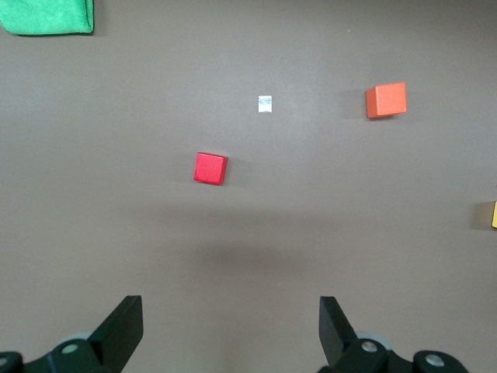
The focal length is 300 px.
Query: how do i move the hand so it points straight at the red block at [211, 165], left/right and up/down
Tell me briefly.
Result: 5.8 cm to the left and 7.3 cm up.
Query: camera to the red block at [211, 165] distance pls
Tell me briefly.
Result: About 52.1 cm.
